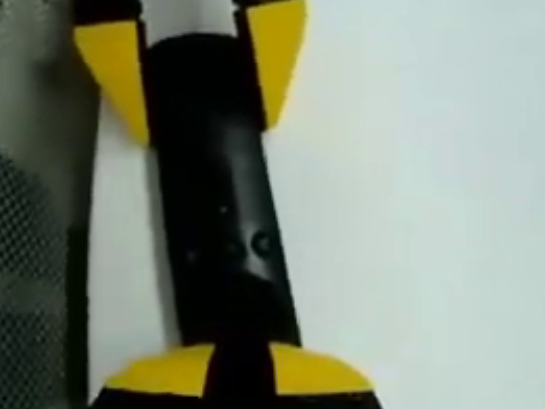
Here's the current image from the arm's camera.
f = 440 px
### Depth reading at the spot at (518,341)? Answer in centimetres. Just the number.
15.3

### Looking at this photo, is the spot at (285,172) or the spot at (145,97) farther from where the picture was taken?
spot at (285,172)

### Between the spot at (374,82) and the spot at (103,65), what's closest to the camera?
spot at (103,65)

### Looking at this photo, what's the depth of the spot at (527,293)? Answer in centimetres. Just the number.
15.9

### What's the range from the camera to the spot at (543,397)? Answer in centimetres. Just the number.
14.8

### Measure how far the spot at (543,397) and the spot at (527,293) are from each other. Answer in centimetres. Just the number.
4.7

